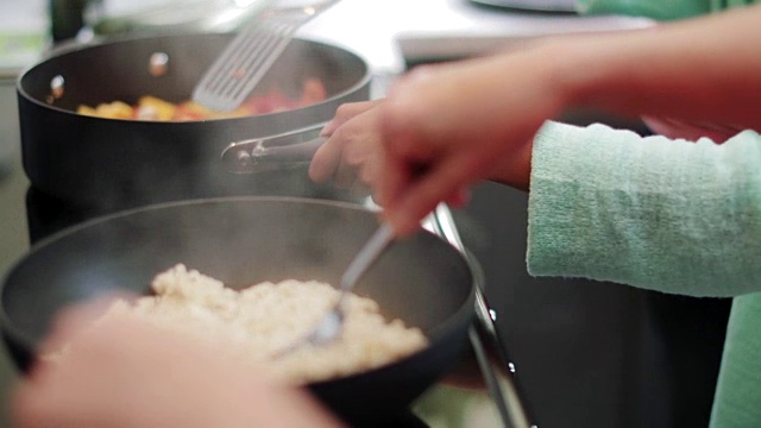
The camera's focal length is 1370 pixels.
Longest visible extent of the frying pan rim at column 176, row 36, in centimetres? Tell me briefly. It comes to about 28.0 centimeters.
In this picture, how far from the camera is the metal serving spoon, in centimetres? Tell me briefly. 82.6 centimeters or so.
